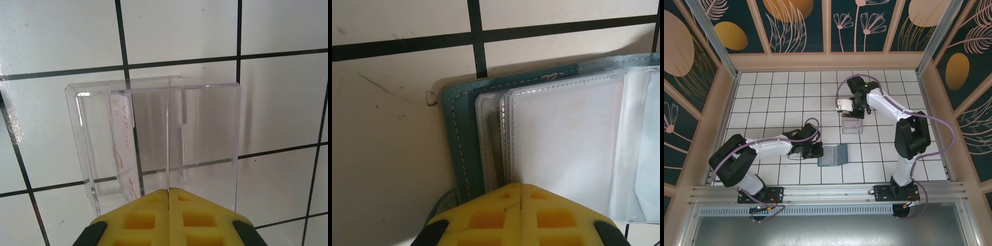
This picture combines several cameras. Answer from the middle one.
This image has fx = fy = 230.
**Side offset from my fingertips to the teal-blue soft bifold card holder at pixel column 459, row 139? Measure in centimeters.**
2.1 cm to the left

